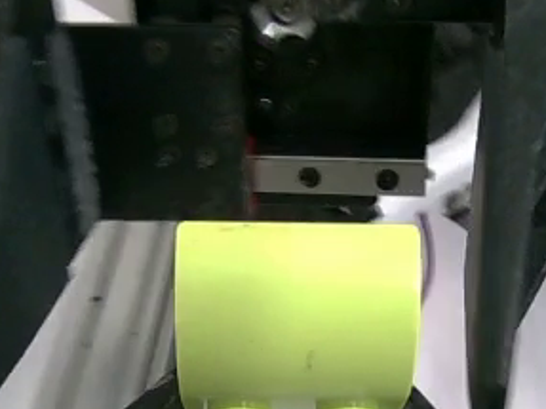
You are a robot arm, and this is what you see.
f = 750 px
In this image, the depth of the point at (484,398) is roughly 12.9 centimetres.
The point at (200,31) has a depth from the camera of 17.5 centimetres.
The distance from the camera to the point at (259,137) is 19.7 centimetres.
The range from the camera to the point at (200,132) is 18.4 centimetres.
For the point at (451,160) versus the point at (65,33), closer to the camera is the point at (65,33).
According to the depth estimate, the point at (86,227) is 18.0 centimetres from the camera.
